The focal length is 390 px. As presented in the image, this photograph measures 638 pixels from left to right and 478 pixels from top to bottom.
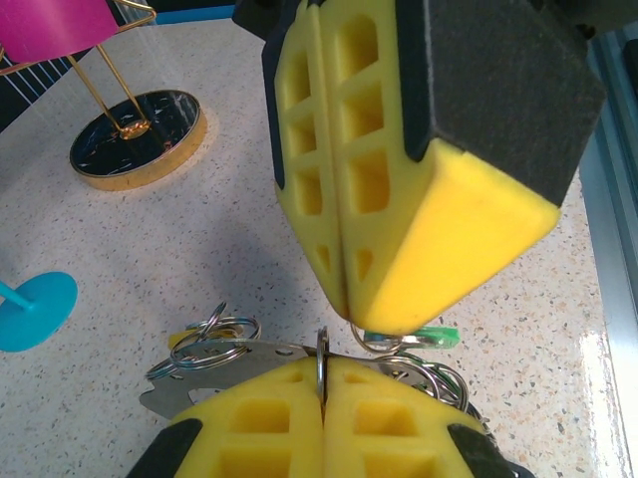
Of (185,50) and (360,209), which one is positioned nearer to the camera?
(360,209)

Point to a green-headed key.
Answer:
(431,338)

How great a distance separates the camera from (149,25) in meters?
0.695

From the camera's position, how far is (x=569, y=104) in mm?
70

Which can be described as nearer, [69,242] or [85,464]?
[85,464]

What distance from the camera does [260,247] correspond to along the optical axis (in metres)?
0.325

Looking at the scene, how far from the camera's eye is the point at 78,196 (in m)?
0.415

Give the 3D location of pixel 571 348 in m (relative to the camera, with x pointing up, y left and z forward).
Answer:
(-0.066, -0.152, 0.230)

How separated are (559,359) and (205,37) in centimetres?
62.2

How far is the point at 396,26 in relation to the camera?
0.057 meters

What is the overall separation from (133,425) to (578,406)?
27.1 cm

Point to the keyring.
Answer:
(200, 367)

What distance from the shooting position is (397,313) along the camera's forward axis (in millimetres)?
72

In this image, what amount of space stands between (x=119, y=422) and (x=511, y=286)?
0.917 ft

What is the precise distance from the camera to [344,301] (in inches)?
3.05

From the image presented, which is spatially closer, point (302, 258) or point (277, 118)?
point (277, 118)

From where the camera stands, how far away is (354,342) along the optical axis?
259mm

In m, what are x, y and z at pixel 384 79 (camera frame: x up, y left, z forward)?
(0.025, -0.010, 0.060)

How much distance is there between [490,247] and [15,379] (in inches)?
14.19
